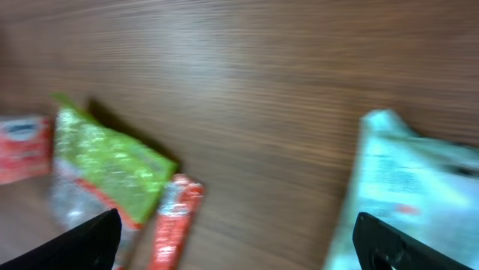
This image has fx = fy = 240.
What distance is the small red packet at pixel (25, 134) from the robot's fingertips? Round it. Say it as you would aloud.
thirty-one centimetres
